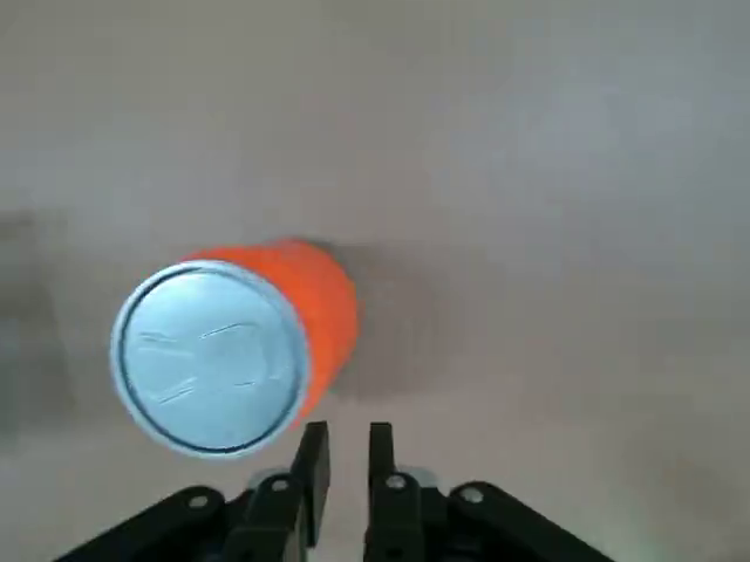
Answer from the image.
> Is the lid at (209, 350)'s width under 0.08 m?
no
